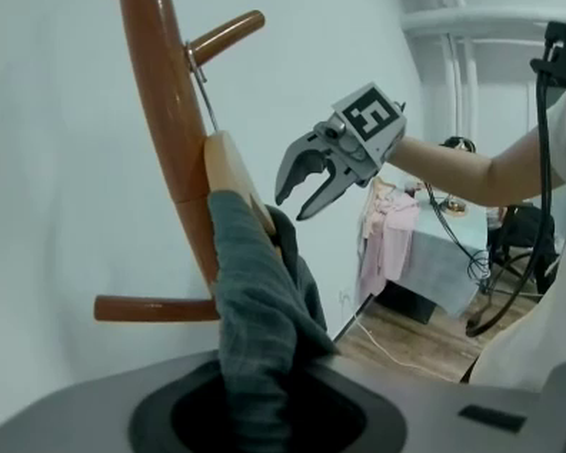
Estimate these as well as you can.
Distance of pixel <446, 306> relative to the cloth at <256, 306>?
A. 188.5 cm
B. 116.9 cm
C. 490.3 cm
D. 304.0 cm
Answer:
B.
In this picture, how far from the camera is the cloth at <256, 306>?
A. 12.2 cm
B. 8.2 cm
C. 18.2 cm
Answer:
B.
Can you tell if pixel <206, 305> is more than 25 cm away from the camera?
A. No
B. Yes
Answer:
A.
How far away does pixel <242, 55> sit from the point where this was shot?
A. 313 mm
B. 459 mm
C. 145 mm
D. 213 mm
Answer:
B.
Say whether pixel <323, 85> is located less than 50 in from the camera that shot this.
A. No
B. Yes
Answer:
B.
